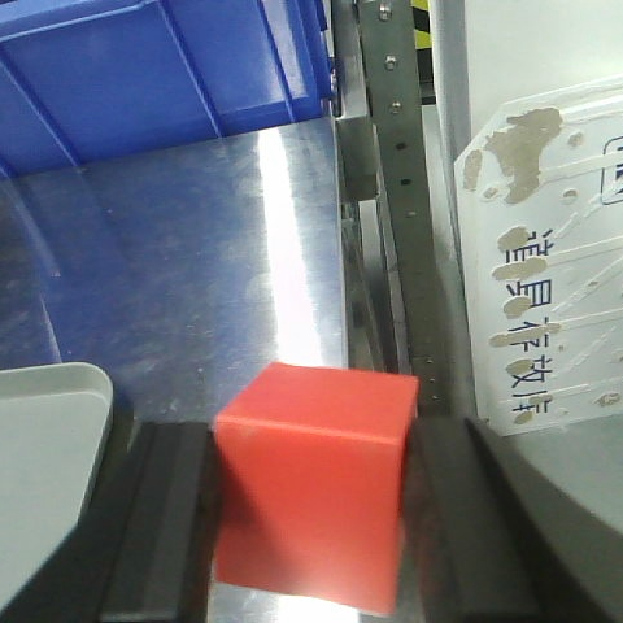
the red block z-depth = 4.2 inches
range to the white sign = 32.9 inches
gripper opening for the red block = 1.2 inches
